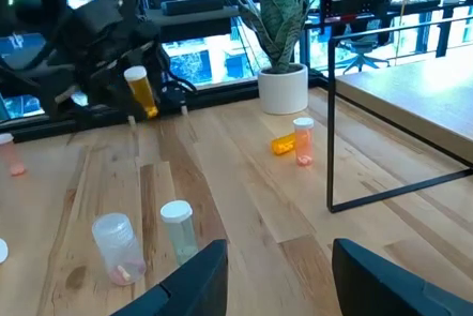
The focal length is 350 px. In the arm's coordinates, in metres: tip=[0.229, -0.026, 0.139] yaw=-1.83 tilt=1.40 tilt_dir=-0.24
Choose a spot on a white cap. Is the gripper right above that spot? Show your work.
White cap: at (176, 210)
Spot straight below the gripper: below the image
Offset right in the image ≈ -0.090 m
Offset up in the image ≈ 0.177 m
Image right, in the arm's axes = (cos(yaw), sin(yaw)) = (cos(-1.83), sin(-1.83)) = (-0.256, -0.967)
Image up, in the arm's axes = (-sin(yaw), cos(yaw)) = (0.967, -0.256)
Move = offset right × image right + offset up × image up = -0.090 × (-0.256, -0.967) + 0.177 × (0.967, -0.256) = (0.194, 0.042) m
New position = tip + move = (0.229, -0.026) + (0.194, 0.042) = (0.423, 0.016) m
Distance to move = √(0.194² + 0.042²) = 0.198 m
Lined up (within 0.02 m)? 0.198 ≥ 0.02, so no
